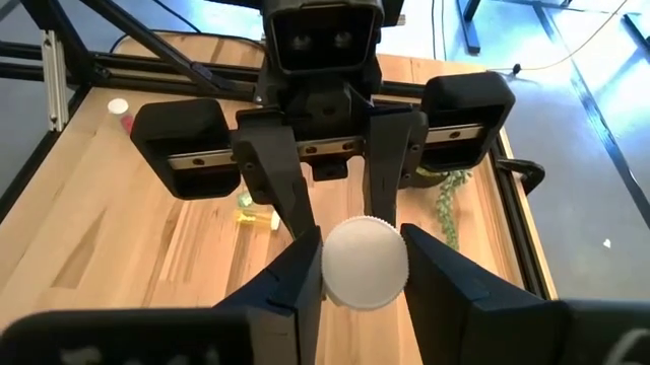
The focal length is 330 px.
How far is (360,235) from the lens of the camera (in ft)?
0.312

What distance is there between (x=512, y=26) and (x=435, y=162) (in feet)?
9.495

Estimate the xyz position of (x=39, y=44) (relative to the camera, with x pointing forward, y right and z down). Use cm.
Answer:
(62.6, -56.2, -26.7)

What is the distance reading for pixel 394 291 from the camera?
0.092 metres

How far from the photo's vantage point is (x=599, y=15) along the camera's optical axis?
270.9cm

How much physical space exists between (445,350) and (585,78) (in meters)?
2.849

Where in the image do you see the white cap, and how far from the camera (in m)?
[366, 263], 0.093 m

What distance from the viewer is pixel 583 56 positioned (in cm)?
236.8

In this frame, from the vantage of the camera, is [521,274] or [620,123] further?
[620,123]

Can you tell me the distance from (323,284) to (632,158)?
2442 millimetres

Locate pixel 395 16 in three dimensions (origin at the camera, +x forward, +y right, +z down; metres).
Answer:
(0.153, 0.030, -0.078)

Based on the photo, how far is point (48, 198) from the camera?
468 millimetres

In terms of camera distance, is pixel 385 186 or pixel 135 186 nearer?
pixel 385 186

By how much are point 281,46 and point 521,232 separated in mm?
485

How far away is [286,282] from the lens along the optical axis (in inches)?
2.67

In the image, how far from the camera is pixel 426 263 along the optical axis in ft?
0.262

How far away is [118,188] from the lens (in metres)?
0.488

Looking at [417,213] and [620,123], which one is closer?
[417,213]
